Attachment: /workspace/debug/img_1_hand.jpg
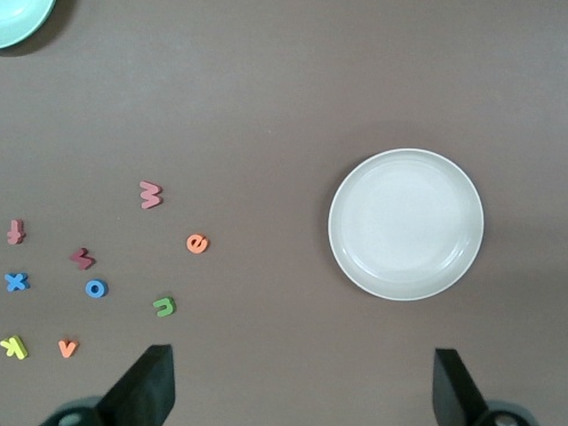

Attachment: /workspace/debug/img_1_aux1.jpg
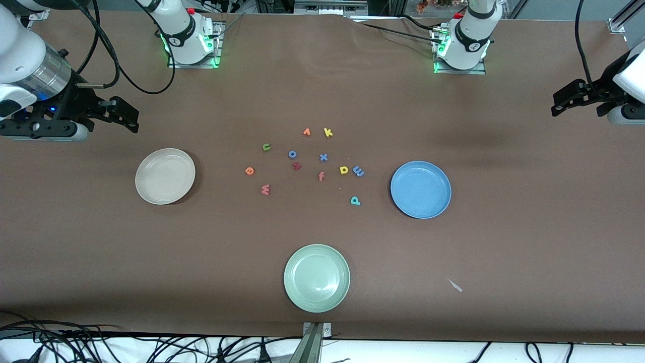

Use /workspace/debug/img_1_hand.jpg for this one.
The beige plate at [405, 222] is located 432 mm from the end effector's fingertips.
